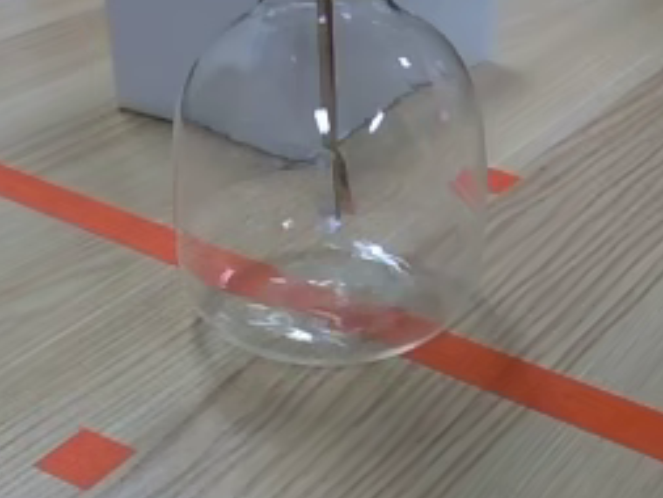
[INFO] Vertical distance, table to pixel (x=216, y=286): 0.024 meters
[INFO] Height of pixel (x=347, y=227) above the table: 0.047 meters
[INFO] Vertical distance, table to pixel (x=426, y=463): 0.000 meters
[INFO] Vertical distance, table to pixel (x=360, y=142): 0.069 meters
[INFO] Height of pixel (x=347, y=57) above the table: 0.088 meters
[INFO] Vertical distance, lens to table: 0.178 meters
